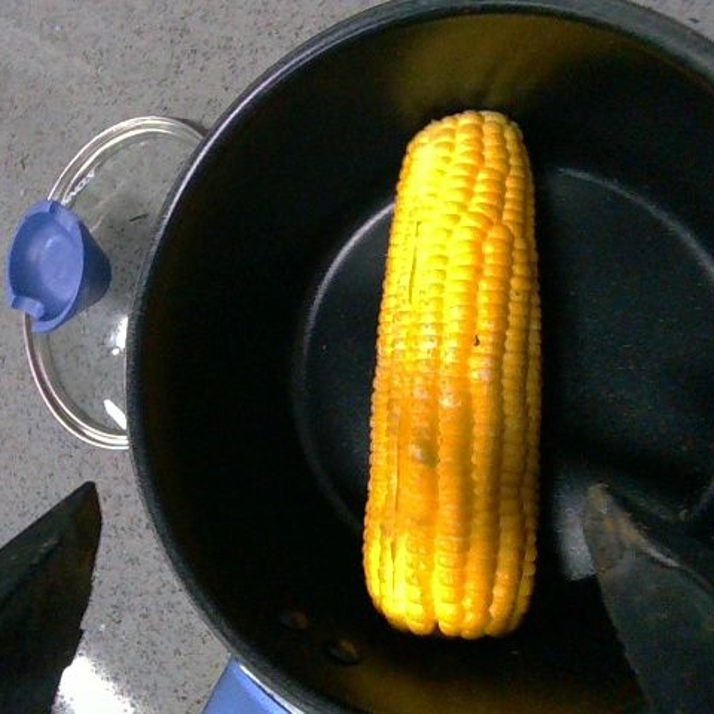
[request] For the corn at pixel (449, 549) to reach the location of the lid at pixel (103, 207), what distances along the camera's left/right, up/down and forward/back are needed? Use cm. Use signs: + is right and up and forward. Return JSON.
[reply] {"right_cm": -14.4, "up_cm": 13.7, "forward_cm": 16.4}
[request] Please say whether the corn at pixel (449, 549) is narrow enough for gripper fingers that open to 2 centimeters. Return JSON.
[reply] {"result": false}
